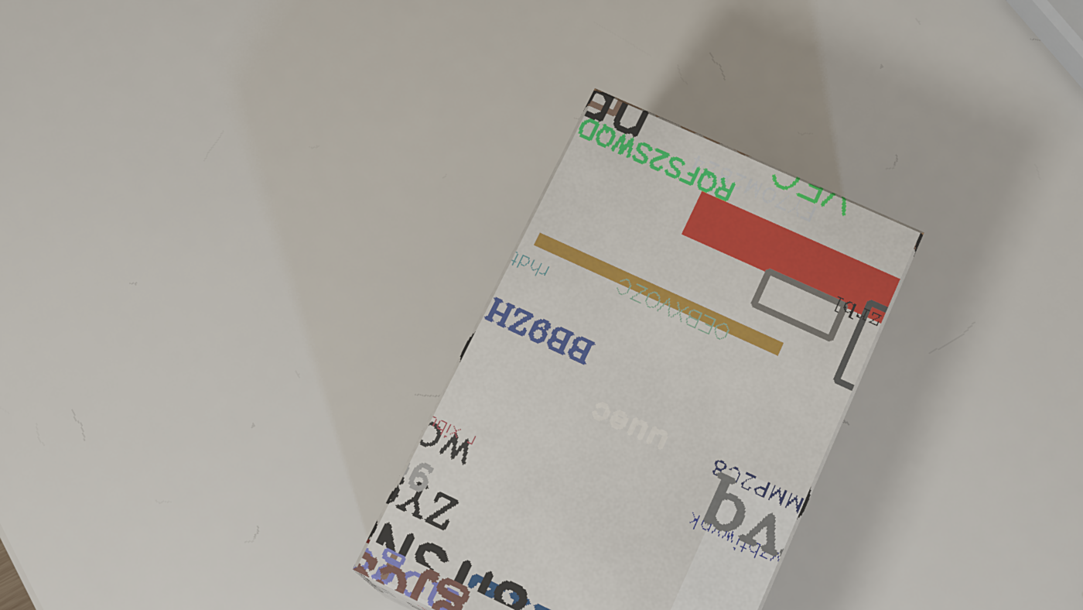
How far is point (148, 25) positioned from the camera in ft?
1.35

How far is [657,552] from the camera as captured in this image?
308 millimetres

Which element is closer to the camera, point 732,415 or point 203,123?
point 732,415

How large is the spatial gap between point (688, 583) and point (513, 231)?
12.2cm

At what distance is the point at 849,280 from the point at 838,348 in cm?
1.5

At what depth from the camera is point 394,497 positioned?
0.31 metres

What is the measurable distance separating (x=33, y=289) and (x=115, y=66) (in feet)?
0.21

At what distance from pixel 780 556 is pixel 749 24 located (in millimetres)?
163

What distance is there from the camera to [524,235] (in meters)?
0.33

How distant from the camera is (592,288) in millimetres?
322

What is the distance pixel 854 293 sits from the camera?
32.2 centimetres

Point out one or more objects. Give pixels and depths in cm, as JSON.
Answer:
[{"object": "box", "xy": [643, 384], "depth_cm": 31.7}]

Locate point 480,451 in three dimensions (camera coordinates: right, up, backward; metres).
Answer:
(-0.012, -0.030, -0.313)

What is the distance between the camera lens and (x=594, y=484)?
31.2 centimetres

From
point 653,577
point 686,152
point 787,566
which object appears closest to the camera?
point 653,577

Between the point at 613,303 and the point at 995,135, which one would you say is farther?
the point at 995,135

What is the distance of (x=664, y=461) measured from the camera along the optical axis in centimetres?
31.3

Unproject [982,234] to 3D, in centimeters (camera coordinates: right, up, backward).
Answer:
(11.3, 1.8, -39.6)
